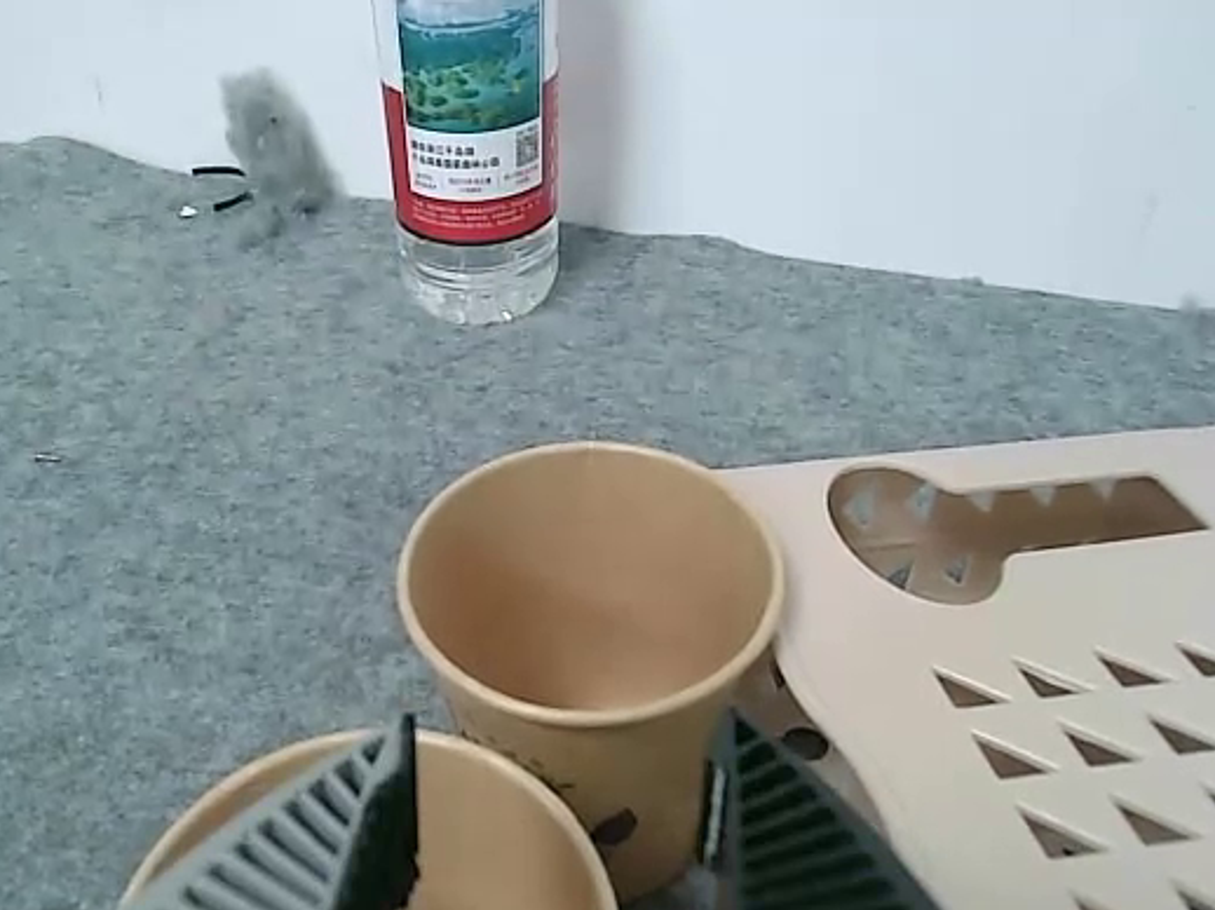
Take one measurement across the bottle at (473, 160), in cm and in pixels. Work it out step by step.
True size: about 5.5 cm
Opposite edges: (390, 163), (556, 158)
Apparent size = sqrt((556 - 390)^2 + (163 - 158)^2) = 166 px
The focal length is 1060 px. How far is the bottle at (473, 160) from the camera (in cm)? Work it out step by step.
Depth = focal length * true size / apparent size = 1060 * 5.5 / 166 = 35.1 cm
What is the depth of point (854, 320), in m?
0.379
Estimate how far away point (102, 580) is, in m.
0.293
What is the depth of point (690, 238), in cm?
42.3
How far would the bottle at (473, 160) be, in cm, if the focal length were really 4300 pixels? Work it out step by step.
Depth = focal length * true size / apparent size = 4300 * 5.5 / 166 = 142.5 cm
